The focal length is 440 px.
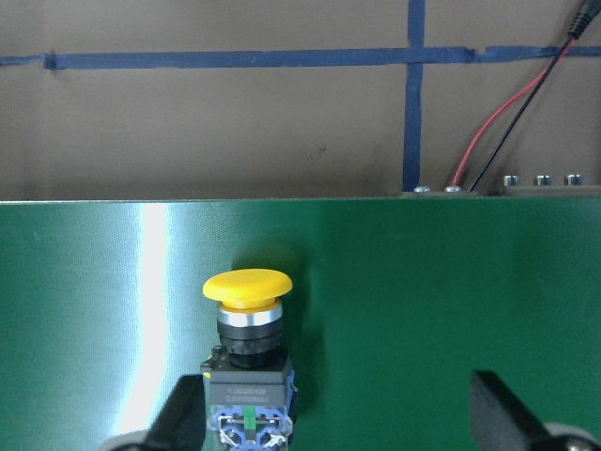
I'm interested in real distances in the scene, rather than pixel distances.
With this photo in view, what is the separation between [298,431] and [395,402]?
0.050 m

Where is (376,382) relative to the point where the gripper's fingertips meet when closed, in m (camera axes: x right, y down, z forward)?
(0.024, 0.019, 0.051)

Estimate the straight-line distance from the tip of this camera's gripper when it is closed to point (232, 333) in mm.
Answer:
52

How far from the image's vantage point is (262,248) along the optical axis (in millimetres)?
213

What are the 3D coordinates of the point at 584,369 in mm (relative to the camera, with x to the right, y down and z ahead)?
(132, 67, 203)

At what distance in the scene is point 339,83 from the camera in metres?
0.272

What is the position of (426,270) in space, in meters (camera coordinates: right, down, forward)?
(0.059, 0.021, 0.207)

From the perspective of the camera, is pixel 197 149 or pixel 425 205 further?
pixel 197 149

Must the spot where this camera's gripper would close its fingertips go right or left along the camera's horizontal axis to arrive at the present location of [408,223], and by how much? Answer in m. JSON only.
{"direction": "right", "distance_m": 0.038}

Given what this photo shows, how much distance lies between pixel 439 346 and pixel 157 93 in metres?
0.227

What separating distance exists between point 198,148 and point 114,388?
14.9cm

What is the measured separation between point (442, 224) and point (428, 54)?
122 millimetres

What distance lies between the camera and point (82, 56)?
0.939ft

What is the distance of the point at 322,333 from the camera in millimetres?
213

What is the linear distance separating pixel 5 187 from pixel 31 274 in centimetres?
10.8

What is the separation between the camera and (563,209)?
0.652ft

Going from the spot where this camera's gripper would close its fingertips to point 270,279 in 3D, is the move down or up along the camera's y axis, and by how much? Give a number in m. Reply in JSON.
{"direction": "up", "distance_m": 0.033}

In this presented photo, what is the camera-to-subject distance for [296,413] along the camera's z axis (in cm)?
21.2

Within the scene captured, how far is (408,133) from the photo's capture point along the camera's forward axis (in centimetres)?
27.0

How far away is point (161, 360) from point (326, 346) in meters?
0.084

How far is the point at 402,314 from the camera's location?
20.9cm

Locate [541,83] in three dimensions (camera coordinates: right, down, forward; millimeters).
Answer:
(143, -85, 261)

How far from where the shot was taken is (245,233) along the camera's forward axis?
21.3 cm

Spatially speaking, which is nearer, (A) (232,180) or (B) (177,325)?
(B) (177,325)

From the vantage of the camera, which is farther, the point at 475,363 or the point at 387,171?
the point at 387,171
